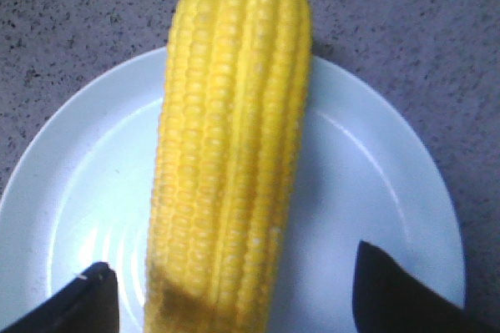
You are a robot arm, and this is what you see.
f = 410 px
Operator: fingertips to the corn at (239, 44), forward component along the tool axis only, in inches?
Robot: 1.4 inches
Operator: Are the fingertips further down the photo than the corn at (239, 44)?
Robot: yes
